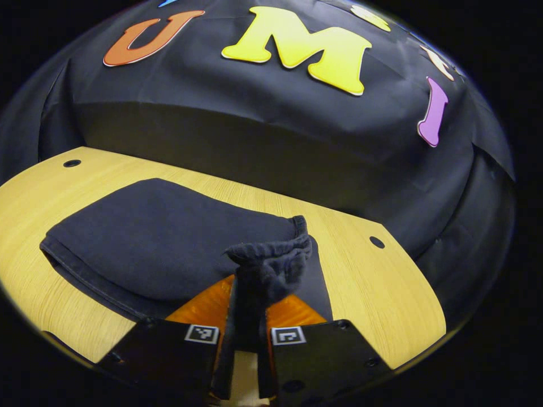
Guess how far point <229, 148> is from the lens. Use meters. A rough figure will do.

approximately 0.41 meters

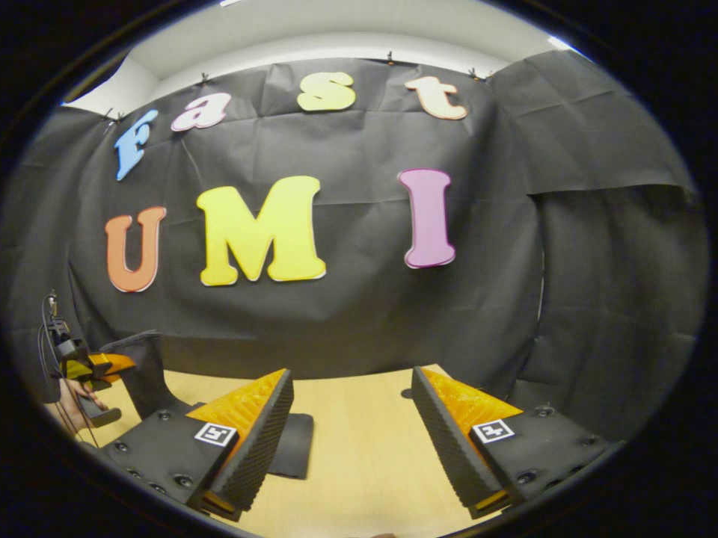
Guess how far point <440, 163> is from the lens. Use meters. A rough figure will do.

approximately 0.63 meters

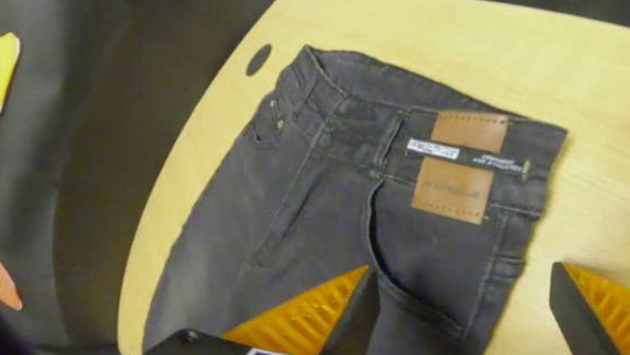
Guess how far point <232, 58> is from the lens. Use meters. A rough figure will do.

approximately 0.60 meters

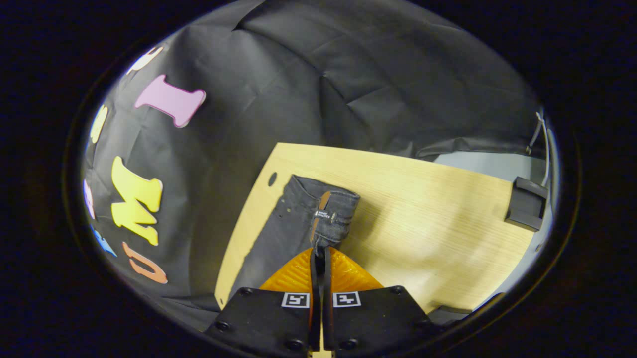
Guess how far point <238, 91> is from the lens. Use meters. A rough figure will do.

approximately 0.46 meters

